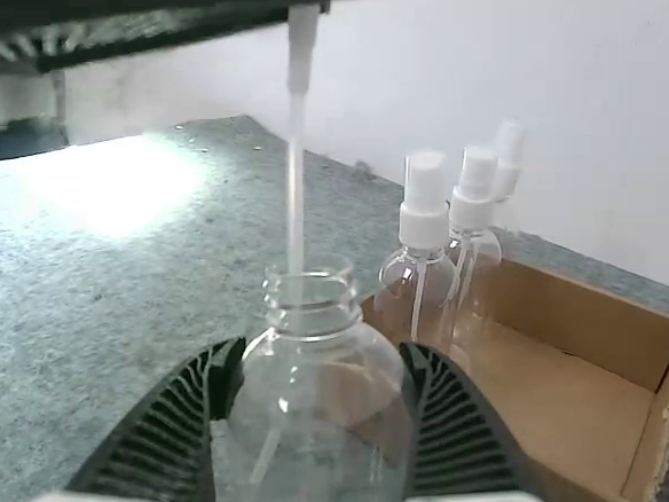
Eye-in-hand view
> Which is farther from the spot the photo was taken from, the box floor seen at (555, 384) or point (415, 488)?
It's the box floor seen at (555, 384).
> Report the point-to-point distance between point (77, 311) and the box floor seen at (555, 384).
I'd say 31.3 cm.
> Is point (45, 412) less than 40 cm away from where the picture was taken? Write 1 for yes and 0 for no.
1
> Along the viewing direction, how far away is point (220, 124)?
Looks like 72.6 cm.
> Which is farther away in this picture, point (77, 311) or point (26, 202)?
Point (26, 202) is deeper.
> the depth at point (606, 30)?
Roughly 39.3 cm from the viewpoint.
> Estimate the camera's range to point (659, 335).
Roughly 29.6 cm.
